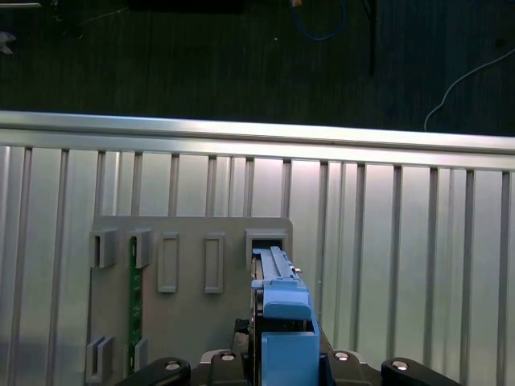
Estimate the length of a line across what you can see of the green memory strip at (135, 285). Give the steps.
Real size ≈ 12.4 cm
Opposite edges: (134, 367), (136, 238)
Size in pixels = sqrt((136 - 134)^2 + (367 - 238)^2) = 129 px
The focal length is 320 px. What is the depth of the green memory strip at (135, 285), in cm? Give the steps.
Distance = focal length * real size / size in pixels = 320 * 12.4 / 129 = 30.8 cm
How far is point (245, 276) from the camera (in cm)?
32.7
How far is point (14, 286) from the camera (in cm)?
33.0
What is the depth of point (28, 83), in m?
1.127
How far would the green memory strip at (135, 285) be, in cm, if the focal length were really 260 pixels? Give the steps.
Distance = focal length * real size / size in pixels = 260 * 12.4 / 129 = 25.0 cm
